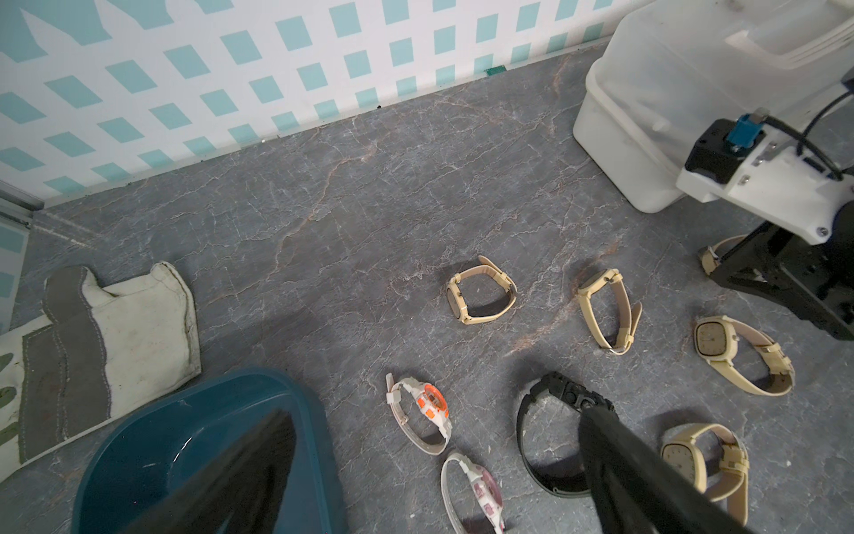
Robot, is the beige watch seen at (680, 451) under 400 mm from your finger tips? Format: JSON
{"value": true}
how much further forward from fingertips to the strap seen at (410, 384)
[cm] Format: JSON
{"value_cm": 12.4}
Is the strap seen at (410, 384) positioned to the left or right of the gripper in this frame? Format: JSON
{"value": "left"}
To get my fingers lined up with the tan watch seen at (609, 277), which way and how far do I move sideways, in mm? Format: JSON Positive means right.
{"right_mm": 163}
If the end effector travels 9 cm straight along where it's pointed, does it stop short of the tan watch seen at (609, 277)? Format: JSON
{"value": true}
